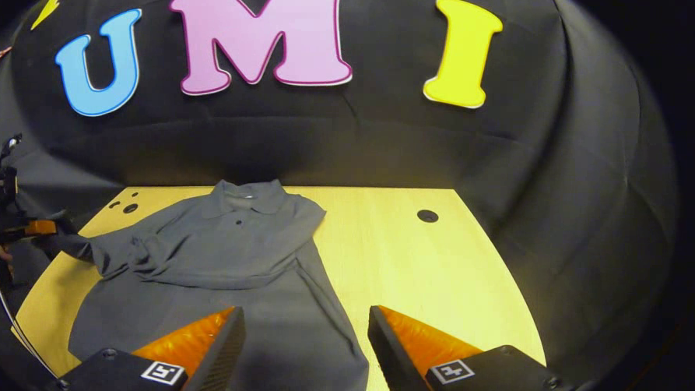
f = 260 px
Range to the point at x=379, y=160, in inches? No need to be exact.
The point at x=379, y=160 sits 26 in from the camera.
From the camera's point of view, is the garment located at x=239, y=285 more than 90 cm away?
nope
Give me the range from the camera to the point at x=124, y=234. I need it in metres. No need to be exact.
In camera coordinates, the point at x=124, y=234 has a depth of 0.43 m.
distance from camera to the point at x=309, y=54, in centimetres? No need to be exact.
The camera is separated from the point at x=309, y=54 by 42 cm.
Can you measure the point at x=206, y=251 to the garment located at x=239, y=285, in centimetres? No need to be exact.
distance from the point at x=206, y=251 to the garment located at x=239, y=285 is roughly 13 cm
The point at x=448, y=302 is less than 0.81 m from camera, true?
yep
